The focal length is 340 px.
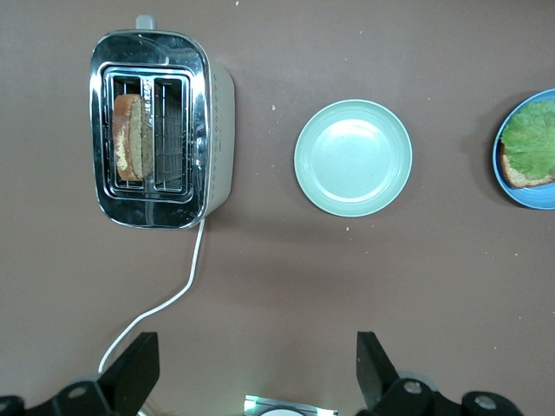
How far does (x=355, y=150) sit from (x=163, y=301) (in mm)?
471

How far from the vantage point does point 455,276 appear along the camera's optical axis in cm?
62.7

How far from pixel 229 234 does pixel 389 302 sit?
0.334m

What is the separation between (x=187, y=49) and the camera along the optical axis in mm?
398

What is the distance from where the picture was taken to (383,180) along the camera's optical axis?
58.8cm

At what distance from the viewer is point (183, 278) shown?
0.657 metres

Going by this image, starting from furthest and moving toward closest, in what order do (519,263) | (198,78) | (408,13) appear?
(519,263) > (408,13) > (198,78)

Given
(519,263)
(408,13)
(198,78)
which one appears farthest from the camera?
(519,263)

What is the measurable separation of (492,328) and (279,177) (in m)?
0.503

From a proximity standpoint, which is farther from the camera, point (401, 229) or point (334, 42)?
point (401, 229)

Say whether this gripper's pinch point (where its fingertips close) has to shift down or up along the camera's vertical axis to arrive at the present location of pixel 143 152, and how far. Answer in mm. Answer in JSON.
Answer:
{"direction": "up", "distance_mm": 136}

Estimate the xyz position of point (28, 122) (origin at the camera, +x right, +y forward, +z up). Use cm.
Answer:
(-46.3, 61.1, 16.4)

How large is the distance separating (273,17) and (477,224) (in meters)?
0.507

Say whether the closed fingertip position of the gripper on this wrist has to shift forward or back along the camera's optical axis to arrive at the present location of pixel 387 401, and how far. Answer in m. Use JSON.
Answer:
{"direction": "back", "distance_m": 0.066}

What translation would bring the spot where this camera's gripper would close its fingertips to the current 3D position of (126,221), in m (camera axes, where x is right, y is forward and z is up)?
(-0.196, 0.282, 0.049)

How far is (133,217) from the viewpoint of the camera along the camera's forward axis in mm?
445

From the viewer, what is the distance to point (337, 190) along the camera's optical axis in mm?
597

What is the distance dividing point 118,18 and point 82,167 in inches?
10.62

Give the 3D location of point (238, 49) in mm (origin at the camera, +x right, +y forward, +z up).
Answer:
(-71, 567, 275)

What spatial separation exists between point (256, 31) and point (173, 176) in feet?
0.962

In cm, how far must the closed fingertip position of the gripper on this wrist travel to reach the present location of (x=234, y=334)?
55.0

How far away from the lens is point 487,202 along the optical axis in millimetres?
596

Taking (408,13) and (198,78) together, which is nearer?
(198,78)

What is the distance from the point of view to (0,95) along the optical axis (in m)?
0.604

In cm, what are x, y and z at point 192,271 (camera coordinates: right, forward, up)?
(-17.0, 64.7, -11.6)

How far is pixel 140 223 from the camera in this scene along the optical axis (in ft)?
1.463
